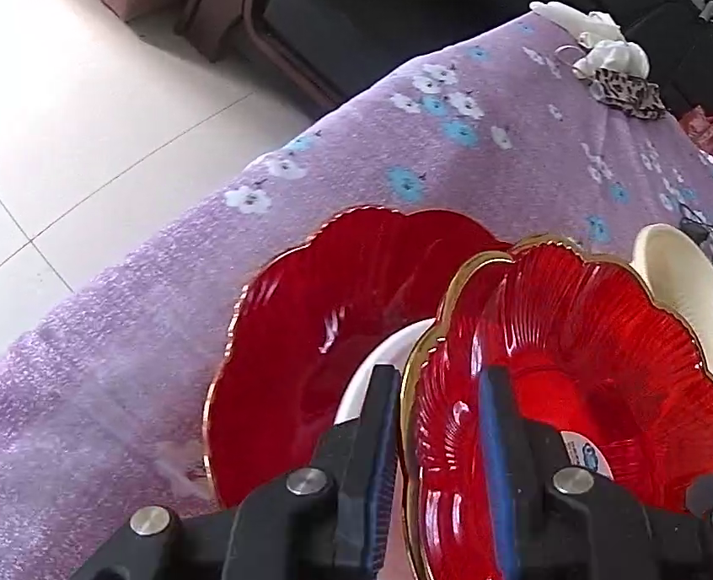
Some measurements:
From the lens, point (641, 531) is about 2.5 inches away.
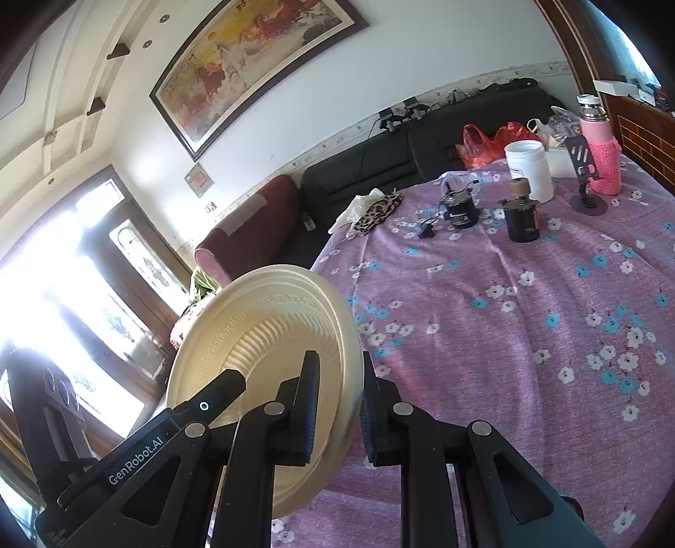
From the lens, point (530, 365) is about 7.9 inches away.
